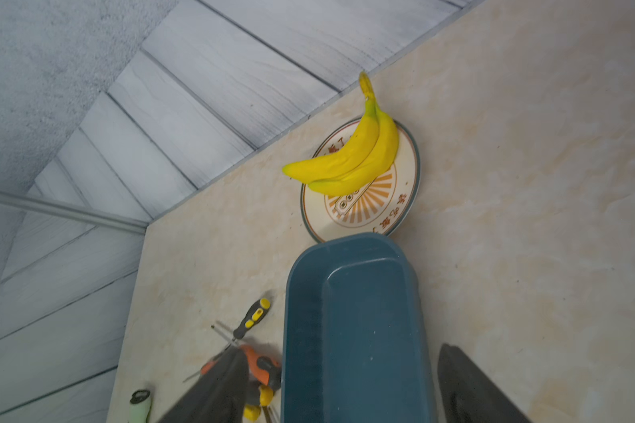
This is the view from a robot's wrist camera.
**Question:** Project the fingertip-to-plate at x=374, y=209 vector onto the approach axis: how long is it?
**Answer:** 0.266 m.

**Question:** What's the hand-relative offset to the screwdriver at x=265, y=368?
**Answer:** Approximately 0.111 m left, 0.280 m down and 0.173 m forward.

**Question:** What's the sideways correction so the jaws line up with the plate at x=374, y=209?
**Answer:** It's 0.040 m right.

